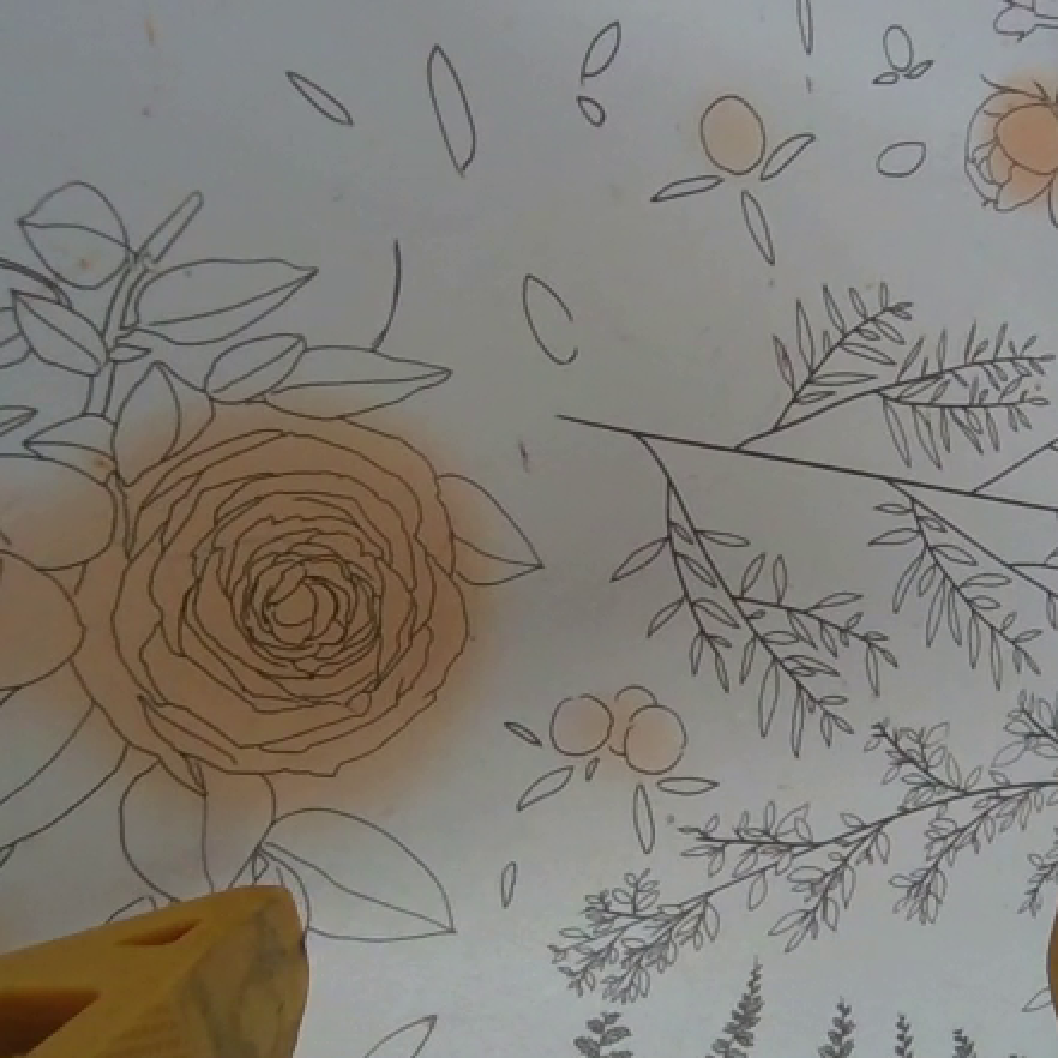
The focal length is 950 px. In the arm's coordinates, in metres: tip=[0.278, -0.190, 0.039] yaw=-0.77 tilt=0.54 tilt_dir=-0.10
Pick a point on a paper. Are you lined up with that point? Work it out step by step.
Paper: pixel (658, 505)
Where the gripper would land: (573, 823)
Error right in the picture ≈ 0.013 m
Error up in the picture ≈ 0.040 m
Picture right, in the arm's axes = (cos(yaw), sin(yaw)) = (cos(-0.77), sin(-0.77)) = (0.718, -0.696)
Picture up, in the arm's axes = (-sin(yaw), cos(yaw)) = (0.696, 0.718)
Move = error right × picture right + error up × picture up = 0.013 × (0.718, -0.696) + 0.040 × (0.696, 0.718) = (0.037, 0.020) m
New position = tip + move = (0.278, -0.190) + (0.037, 0.020) = (0.315, -0.170) m
Length of the move = √(0.037² + 0.020²) = 0.042 m
Lined up (within 0.02 m)? 0.042 ≥ 0.02, so no
